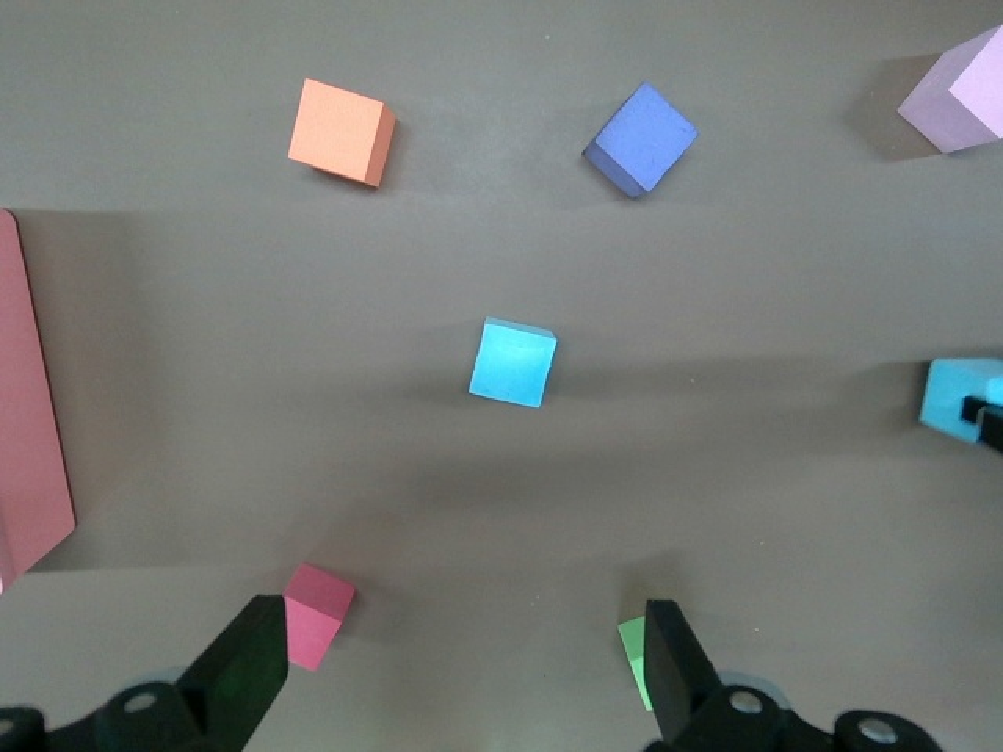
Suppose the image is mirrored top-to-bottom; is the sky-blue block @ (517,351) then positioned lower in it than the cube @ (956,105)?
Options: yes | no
no
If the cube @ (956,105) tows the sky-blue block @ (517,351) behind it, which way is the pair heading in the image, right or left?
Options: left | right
right
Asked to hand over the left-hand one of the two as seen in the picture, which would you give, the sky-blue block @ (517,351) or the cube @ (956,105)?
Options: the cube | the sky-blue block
the sky-blue block
